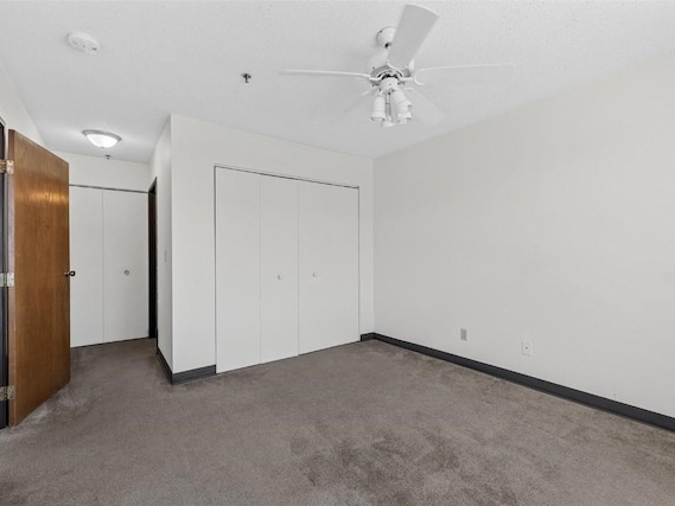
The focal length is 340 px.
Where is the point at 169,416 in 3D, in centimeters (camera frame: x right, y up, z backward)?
(-118, -114, -241)

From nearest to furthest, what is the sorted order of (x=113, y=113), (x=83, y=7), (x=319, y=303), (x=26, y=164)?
(x=83, y=7) → (x=26, y=164) → (x=113, y=113) → (x=319, y=303)

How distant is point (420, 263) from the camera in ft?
12.6

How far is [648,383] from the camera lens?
2.28m

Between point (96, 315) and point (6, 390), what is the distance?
86.8 inches

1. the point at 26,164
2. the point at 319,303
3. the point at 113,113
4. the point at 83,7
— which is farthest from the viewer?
the point at 319,303

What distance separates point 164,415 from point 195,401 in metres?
0.26

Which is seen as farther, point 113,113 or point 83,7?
point 113,113

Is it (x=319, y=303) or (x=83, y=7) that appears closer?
(x=83, y=7)

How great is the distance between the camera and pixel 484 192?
3.22 m

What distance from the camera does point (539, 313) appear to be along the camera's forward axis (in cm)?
283

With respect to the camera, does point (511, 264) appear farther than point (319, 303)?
No

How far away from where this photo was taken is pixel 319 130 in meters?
3.45

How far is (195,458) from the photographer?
194 cm

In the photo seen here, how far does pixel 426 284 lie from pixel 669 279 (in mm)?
1962

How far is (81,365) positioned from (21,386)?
125cm

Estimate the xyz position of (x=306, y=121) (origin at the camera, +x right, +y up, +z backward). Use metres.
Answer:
(-0.29, 1.22, -3.20)

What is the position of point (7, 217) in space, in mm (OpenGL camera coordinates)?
(-2166, 233, -2270)

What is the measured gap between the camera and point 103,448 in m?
2.02

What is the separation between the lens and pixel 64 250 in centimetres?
304

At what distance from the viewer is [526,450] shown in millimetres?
1976

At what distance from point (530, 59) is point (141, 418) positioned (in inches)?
139

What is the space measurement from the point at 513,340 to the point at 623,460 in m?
1.19
